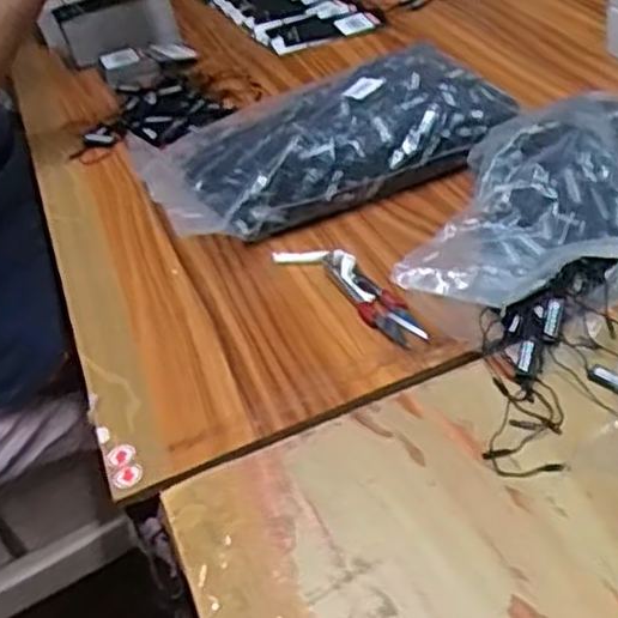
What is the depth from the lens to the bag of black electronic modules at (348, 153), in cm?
65.1
